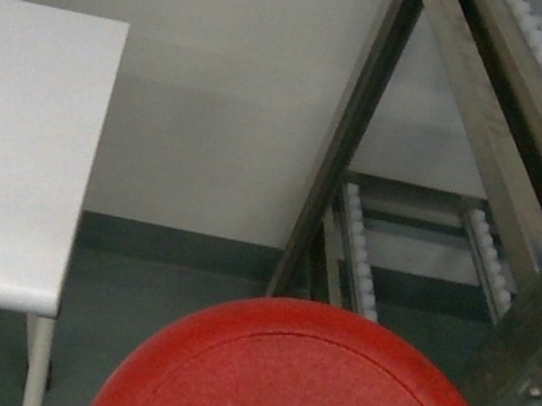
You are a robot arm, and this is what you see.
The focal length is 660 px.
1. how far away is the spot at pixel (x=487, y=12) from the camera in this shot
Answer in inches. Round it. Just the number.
35
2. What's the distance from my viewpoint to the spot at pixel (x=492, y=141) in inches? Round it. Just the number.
28
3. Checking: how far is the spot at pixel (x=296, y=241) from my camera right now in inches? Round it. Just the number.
51
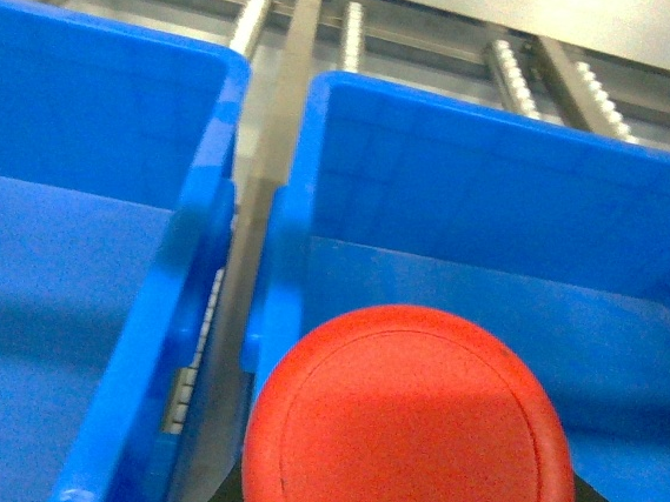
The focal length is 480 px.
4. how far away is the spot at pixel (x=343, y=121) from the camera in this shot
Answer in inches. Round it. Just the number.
14
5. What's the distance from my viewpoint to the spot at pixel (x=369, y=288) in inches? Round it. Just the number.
16
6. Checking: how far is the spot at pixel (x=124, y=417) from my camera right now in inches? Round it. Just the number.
6
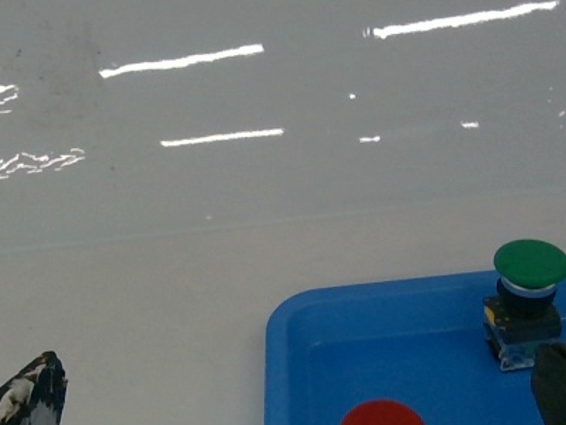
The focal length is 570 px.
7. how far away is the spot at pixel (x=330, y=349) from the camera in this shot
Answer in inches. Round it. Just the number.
15
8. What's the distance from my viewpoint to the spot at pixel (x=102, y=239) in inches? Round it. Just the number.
22
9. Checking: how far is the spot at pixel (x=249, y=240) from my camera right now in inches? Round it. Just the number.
20
